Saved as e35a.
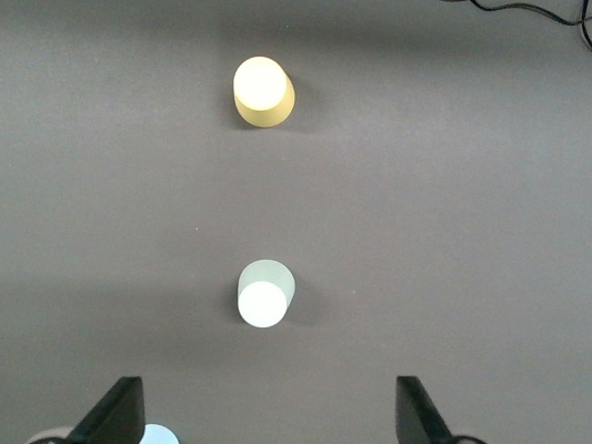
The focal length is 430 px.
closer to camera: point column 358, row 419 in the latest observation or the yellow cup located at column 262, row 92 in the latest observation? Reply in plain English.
Of point column 358, row 419 in the latest observation and the yellow cup located at column 262, row 92 in the latest observation, the lower depth value goes to the yellow cup located at column 262, row 92 in the latest observation.

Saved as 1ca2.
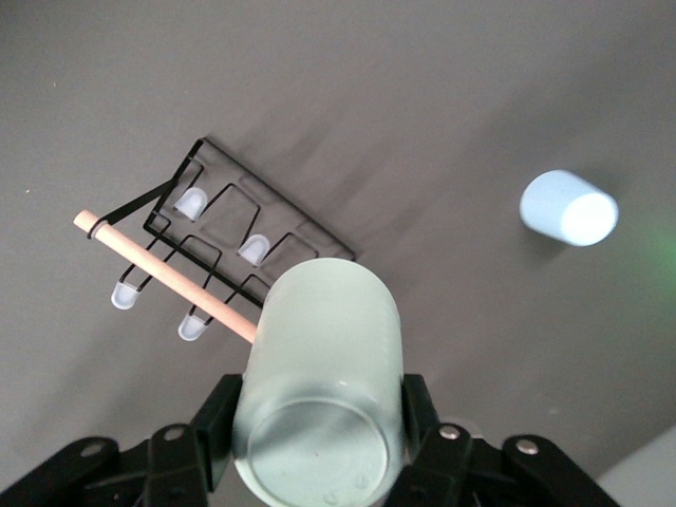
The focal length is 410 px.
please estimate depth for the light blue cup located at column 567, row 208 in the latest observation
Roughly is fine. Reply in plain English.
The light blue cup located at column 567, row 208 in the latest observation appears at a camera distance of 16 in.

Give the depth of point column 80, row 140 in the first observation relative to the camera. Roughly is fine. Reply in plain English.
Seen from the camera, point column 80, row 140 in the first observation lies at a depth of 22 in.

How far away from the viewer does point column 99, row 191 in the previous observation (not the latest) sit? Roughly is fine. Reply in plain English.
The camera is separated from point column 99, row 191 in the previous observation (not the latest) by 22 in.

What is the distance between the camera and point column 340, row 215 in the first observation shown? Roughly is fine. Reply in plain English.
The image puts point column 340, row 215 in the first observation shown at a depth of 23 in.

